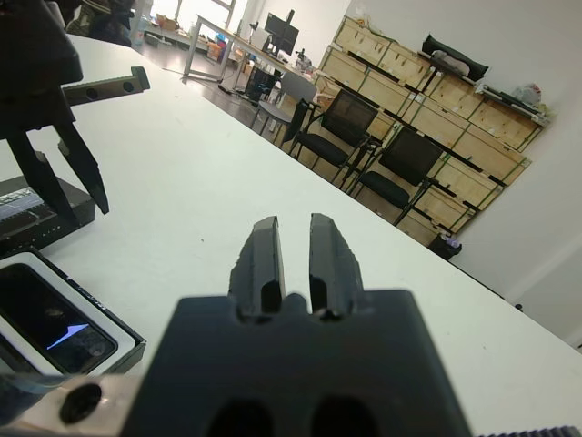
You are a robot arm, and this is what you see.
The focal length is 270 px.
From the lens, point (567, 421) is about 340 millimetres away.
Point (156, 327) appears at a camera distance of 199 millimetres.
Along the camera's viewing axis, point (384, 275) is 417 millimetres out.
